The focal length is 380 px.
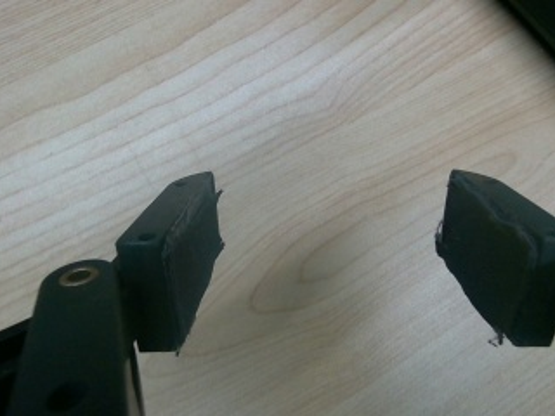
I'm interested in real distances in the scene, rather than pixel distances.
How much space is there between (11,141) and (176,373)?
4.48 inches

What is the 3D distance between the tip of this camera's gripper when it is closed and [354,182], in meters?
0.048

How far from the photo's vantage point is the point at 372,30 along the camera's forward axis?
6.47 inches

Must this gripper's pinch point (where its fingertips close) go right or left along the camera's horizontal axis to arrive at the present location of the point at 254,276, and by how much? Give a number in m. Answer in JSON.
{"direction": "left", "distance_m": 0.022}

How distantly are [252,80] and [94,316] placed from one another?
4.83 inches

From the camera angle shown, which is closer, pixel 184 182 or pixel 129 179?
pixel 184 182

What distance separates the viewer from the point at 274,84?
16.1 cm

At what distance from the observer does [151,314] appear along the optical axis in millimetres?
78

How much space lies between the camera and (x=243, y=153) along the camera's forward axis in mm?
155

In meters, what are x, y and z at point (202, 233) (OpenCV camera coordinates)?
(-0.018, 0.006, 0.095)

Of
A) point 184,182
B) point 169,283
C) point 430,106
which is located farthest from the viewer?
point 430,106

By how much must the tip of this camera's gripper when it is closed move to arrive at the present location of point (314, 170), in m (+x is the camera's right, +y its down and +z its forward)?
(0.002, -0.011, 0.046)

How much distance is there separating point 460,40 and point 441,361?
137 mm

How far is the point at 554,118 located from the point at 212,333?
16.8cm

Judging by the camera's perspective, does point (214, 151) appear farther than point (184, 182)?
Yes

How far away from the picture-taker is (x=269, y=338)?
0.463 feet

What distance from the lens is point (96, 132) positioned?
0.159 meters

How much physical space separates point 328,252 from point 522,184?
8.7 cm

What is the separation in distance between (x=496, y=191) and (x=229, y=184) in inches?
3.86

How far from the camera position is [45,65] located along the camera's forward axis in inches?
6.52

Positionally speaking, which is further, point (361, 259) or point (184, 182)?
point (361, 259)

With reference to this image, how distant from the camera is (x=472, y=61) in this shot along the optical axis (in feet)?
0.525

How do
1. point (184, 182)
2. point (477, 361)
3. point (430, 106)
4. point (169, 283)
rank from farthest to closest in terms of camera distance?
point (430, 106) → point (477, 361) → point (184, 182) → point (169, 283)

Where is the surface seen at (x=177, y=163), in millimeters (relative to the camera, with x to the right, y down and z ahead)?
(-40, -18, 155)

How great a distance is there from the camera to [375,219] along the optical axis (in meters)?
0.148

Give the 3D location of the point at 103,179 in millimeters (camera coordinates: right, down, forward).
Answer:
(-69, -11, 155)

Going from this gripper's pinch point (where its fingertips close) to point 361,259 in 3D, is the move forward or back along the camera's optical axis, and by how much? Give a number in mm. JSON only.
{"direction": "forward", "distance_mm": 38}
